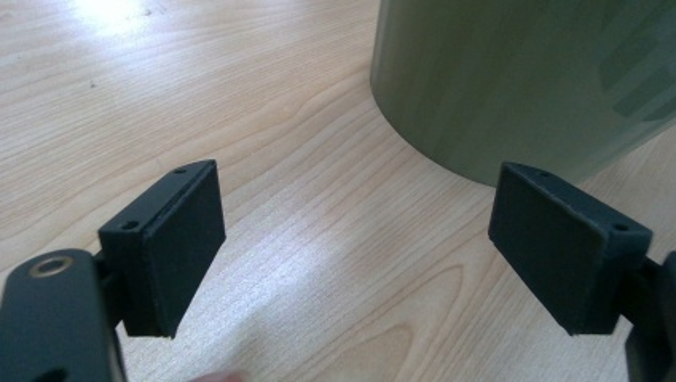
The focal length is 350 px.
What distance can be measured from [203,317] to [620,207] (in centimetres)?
22.6

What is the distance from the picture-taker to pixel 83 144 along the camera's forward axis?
17.4 centimetres

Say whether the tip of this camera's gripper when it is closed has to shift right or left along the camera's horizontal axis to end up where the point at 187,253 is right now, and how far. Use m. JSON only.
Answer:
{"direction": "left", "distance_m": 0.042}

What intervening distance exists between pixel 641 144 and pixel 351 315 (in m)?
0.16

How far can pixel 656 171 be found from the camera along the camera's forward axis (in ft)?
0.70

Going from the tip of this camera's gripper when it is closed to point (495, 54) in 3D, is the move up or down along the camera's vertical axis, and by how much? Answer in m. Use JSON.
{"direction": "up", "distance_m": 0.048}

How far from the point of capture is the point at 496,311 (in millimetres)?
153

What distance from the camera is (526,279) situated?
0.294 ft

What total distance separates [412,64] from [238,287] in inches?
5.13

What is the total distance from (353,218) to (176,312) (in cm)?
10.2

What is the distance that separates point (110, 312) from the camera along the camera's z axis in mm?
68

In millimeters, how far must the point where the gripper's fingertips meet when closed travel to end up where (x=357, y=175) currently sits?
77

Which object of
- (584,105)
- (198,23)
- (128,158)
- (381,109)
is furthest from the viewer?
(198,23)

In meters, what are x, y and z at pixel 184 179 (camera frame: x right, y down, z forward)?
(-0.040, -0.003, 0.090)

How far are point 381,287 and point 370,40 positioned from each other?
18.6 cm

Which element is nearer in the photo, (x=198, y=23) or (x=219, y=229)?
(x=219, y=229)

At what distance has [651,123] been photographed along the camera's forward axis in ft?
0.46

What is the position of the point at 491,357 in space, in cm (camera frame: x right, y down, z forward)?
(6.4, 6.9, 14.2)

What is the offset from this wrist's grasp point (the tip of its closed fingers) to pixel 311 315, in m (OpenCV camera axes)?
(-0.015, 0.056, 0.034)

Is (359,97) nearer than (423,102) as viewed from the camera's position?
No

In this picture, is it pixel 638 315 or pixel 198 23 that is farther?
pixel 198 23

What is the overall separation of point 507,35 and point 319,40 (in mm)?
153

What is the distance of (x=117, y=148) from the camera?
0.17 meters

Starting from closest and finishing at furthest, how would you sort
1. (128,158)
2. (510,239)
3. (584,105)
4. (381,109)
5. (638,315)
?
(638,315)
(510,239)
(584,105)
(128,158)
(381,109)

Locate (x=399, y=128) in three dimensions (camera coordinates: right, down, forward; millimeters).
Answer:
(36, -37, 202)

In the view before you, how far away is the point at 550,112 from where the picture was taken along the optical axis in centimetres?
14.0

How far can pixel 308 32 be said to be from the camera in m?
0.25
